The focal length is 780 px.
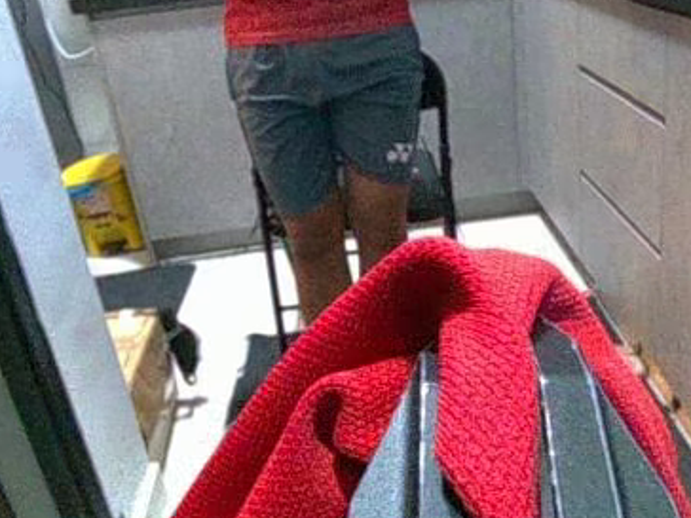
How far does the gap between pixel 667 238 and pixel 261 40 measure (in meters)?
0.75

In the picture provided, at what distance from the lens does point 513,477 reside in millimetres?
74

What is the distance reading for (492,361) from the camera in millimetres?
84

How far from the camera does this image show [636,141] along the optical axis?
1343 millimetres

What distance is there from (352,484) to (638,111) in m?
1.35

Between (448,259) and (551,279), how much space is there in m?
0.01

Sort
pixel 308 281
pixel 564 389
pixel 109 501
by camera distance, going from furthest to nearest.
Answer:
pixel 308 281
pixel 109 501
pixel 564 389

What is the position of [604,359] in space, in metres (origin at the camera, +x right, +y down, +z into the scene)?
(0.035, 0.014, 0.104)

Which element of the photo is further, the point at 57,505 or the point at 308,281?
the point at 308,281

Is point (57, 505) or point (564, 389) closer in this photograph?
point (564, 389)

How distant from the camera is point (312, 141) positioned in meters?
1.28

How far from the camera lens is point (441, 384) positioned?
84 mm

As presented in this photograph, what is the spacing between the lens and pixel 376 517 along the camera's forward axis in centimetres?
7.4

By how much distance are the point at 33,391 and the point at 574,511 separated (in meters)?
1.02

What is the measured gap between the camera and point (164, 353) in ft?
5.03

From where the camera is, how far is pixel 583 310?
0.347 feet

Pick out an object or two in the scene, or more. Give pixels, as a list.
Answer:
- yellow tub (107, 203)

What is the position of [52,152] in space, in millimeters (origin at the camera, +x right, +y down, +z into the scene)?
(-409, -150, 1107)
